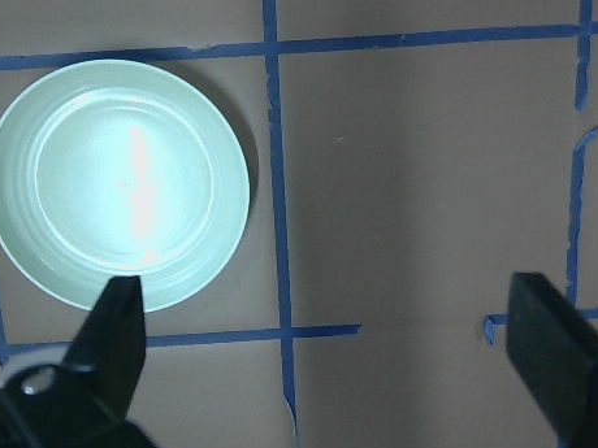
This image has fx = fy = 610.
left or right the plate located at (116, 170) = left
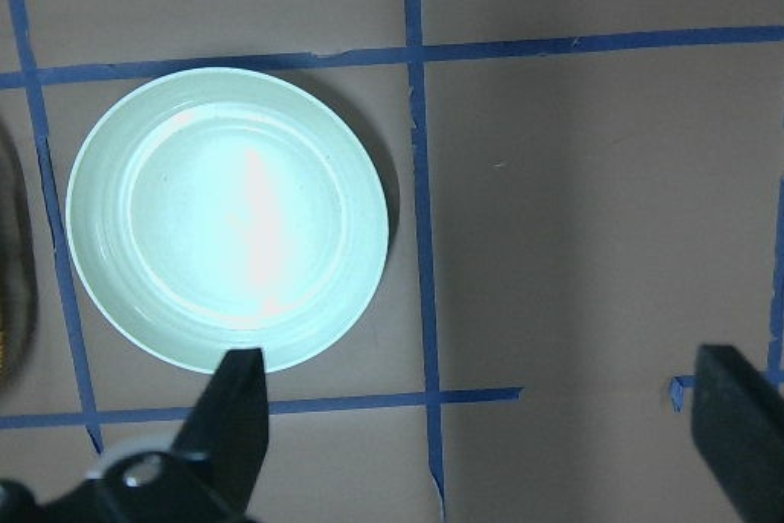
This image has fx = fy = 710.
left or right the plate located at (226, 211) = left
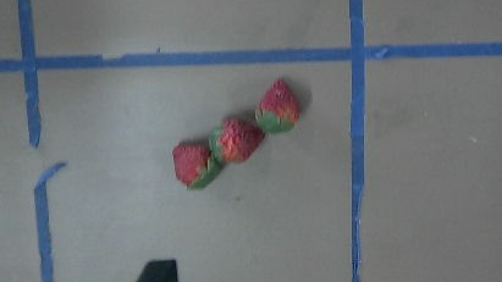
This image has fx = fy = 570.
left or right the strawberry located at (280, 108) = left
